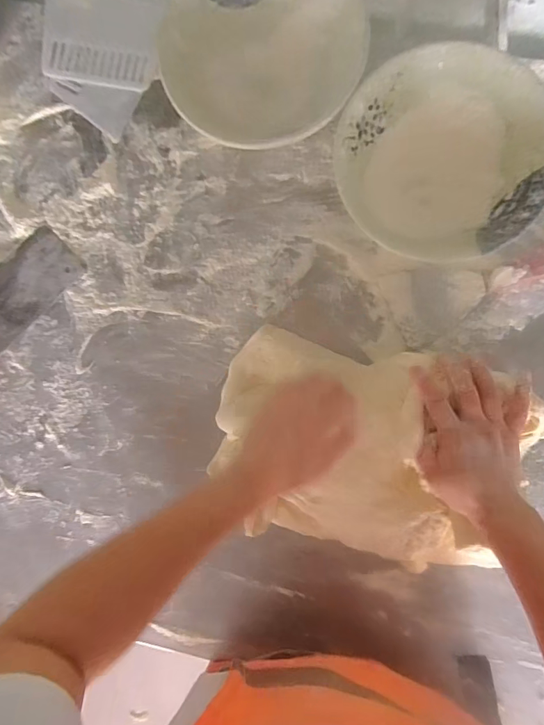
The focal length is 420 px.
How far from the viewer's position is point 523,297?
49.8cm

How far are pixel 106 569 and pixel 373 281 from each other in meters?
0.412

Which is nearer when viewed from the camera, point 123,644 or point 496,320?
point 123,644

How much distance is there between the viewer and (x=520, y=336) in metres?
0.496

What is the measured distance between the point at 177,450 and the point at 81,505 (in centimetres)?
14.5

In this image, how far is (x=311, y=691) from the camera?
232 mm

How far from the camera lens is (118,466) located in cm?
53.1

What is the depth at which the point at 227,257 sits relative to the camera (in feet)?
1.771

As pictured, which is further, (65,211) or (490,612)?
(65,211)

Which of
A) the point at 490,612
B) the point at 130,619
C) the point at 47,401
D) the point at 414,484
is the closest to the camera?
the point at 130,619

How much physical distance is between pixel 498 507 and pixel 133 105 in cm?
62.4

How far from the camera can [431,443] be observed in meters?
0.398

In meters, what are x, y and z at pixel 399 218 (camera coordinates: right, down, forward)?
(0.151, -0.168, 0.505)

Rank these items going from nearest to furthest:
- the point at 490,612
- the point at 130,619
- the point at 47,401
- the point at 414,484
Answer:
the point at 130,619, the point at 414,484, the point at 490,612, the point at 47,401

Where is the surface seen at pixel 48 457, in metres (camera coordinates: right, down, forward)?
(-0.290, 0.124, 0.541)

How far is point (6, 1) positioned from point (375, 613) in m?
0.918

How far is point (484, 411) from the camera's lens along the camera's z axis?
1.276 ft

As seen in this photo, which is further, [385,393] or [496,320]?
[496,320]

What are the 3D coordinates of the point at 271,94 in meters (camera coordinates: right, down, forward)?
(0.000, -0.312, 0.513)

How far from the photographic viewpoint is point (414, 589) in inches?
18.97

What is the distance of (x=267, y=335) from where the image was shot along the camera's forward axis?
0.501 metres

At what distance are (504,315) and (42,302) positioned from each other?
578 mm

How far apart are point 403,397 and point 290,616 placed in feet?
1.005
